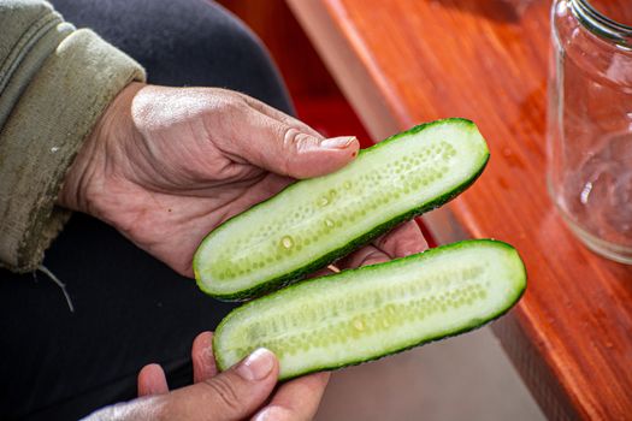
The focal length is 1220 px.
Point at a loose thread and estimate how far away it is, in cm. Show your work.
Position in the image: (58, 284)
Edge pixels: (42, 265), (74, 312)
Size in the image = sqrt((74 - 42)^2 + (312 - 265)^2) = 57 px
Physical size: about 2.7 cm
Depth = focal length * physical size / size in the image = 1220 * 2.7 / 57 = 57.8 cm
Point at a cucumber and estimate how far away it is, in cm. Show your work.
Position in the image: (377, 309)
Edge pixels: (213, 348), (524, 271)
Size in the image = sqrt((524 - 213)^2 + (348 - 271)^2) = 320 px
Physical size: about 13.7 cm
Depth = focal length * physical size / size in the image = 1220 * 13.7 / 320 = 52.2 cm
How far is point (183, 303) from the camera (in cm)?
59.9
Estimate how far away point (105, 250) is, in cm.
60.3
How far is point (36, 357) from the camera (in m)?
0.582
